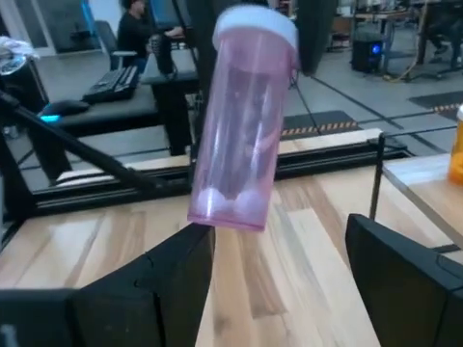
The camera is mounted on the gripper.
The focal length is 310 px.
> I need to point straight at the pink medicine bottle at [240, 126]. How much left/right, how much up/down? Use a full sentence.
The horizontal and vertical correction to target the pink medicine bottle at [240, 126] is 1.4 centimetres left and 3.7 centimetres up.
